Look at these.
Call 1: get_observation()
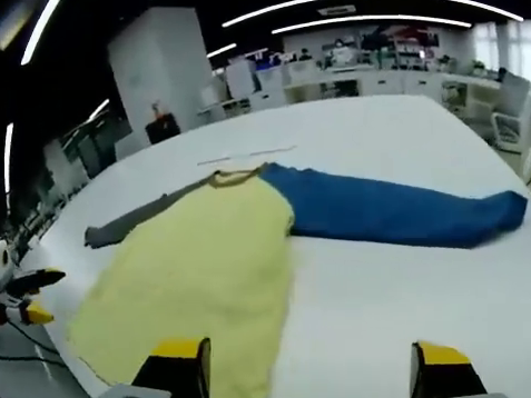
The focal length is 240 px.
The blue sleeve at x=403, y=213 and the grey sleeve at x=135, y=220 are 51.2 cm apart.
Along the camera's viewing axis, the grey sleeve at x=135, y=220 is 47.4 cm out.
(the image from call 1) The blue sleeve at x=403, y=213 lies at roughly 24.1 cm from the camera.
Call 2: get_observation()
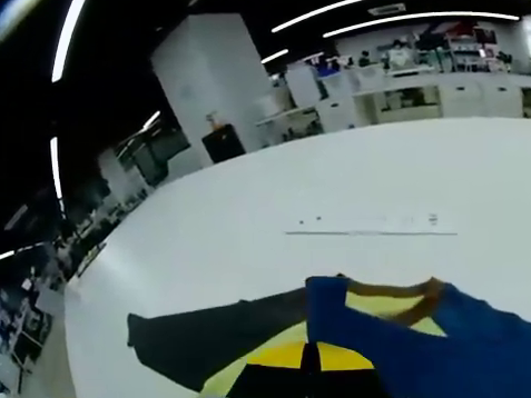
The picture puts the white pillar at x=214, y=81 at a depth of 253.0 cm.
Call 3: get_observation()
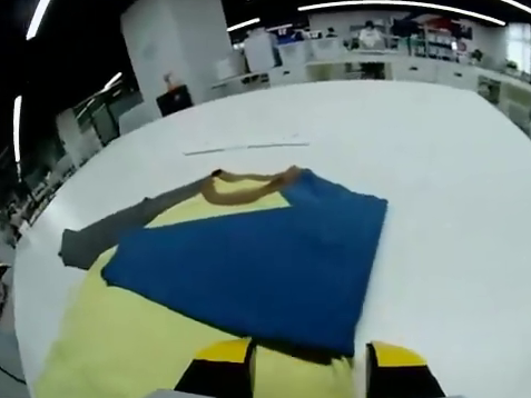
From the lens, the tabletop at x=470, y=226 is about 15.1 cm away.
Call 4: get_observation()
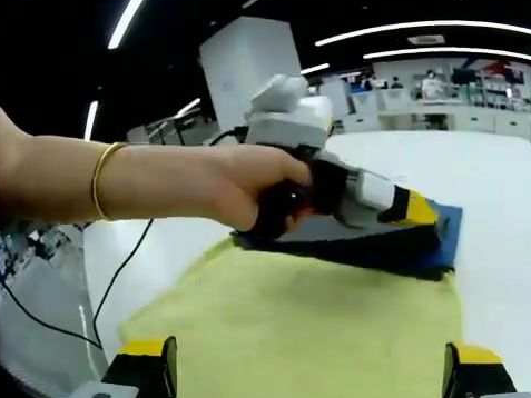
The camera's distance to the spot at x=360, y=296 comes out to 19.2 cm.
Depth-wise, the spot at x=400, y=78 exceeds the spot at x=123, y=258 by 471.8 cm.
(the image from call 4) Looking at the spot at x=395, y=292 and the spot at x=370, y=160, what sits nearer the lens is the spot at x=395, y=292.
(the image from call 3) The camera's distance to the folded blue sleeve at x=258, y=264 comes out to 18.1 cm.
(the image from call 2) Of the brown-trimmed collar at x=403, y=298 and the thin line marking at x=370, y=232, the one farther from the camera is the thin line marking.
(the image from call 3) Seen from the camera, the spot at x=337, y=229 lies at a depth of 18.9 cm.
